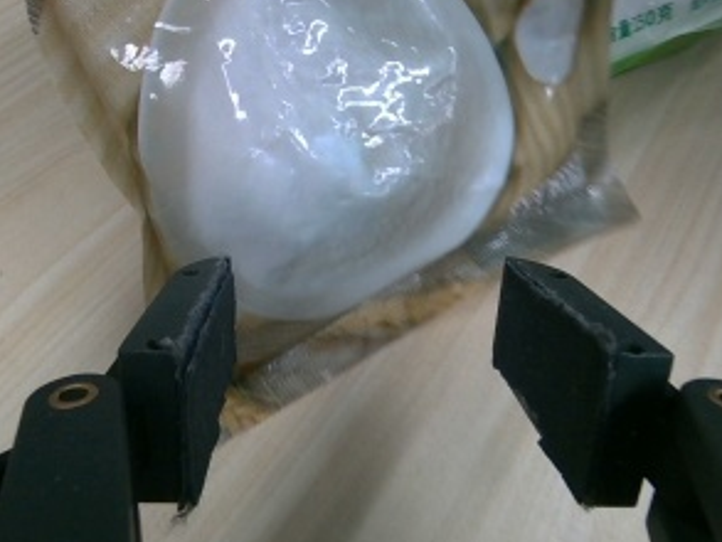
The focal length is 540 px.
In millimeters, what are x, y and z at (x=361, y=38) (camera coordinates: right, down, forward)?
(0, -55, 127)

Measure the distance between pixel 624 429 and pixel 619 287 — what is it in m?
0.10

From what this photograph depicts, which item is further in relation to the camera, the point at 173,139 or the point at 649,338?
the point at 173,139

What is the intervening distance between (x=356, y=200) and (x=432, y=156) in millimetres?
23

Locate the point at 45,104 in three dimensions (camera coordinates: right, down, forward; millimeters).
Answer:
(-108, -57, 174)

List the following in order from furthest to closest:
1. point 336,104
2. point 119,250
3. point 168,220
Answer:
1. point 119,250
2. point 336,104
3. point 168,220

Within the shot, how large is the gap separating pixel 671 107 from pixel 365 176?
0.458 ft

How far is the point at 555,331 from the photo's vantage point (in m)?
0.08

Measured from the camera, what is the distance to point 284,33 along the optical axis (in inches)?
4.76

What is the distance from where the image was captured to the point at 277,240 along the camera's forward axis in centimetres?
12.1

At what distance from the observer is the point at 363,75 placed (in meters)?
0.13

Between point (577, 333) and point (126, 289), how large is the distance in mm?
118

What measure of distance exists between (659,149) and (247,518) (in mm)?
177

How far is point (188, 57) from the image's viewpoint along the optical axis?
0.12m

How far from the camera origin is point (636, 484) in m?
0.08

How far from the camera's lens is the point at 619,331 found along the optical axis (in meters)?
0.08

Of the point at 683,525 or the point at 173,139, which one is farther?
the point at 173,139

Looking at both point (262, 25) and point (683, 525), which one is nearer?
point (683, 525)

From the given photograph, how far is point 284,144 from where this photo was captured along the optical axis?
120mm

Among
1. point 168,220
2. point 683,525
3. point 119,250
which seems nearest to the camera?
point 683,525

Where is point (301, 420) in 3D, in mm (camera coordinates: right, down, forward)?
(-15, 38, 135)

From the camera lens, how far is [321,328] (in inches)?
5.51

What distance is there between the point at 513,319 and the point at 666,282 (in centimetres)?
9.5
